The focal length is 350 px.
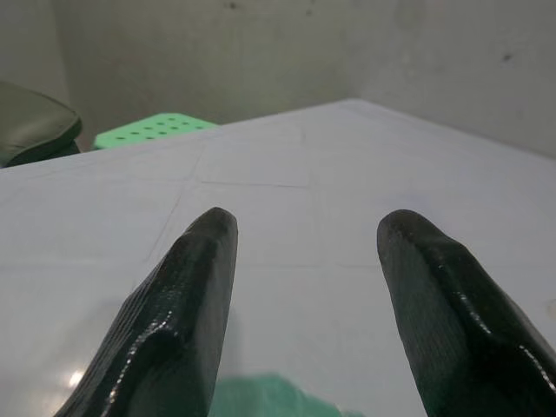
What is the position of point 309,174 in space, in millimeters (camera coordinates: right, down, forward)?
(31, -30, 346)

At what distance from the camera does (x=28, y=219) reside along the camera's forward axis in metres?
0.23

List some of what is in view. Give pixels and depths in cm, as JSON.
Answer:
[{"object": "green scrap", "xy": [270, 399], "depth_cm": 14.8}]

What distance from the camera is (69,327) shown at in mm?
164

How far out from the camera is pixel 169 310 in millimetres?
60

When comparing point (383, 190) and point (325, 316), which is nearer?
point (325, 316)

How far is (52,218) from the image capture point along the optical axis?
0.23m

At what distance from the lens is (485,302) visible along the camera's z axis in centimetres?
6.2

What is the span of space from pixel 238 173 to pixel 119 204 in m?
0.11

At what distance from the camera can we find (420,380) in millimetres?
74

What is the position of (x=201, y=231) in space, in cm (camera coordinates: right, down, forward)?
(-1.7, 0.6, 8.0)

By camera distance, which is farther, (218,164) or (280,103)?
(280,103)

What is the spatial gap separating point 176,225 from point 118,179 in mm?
80

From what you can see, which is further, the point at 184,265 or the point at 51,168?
the point at 51,168

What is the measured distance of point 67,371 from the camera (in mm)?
148

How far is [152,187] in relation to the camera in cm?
28.1

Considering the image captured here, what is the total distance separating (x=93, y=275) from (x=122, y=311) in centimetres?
15.1

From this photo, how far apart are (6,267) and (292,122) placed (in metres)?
0.37
